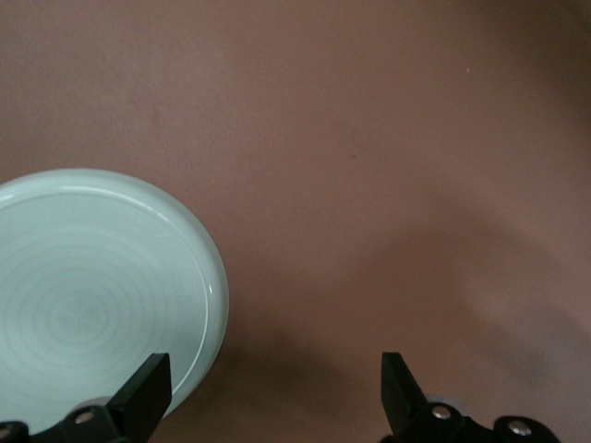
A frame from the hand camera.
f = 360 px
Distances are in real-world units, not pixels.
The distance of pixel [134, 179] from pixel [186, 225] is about 0.041 meters.
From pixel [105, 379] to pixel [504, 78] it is 0.372 meters.
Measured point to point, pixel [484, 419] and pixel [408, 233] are 0.173 meters apart.
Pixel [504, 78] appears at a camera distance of 0.302 meters.
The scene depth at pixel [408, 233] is 0.286 meters.
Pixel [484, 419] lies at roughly 0.301 meters from the camera.
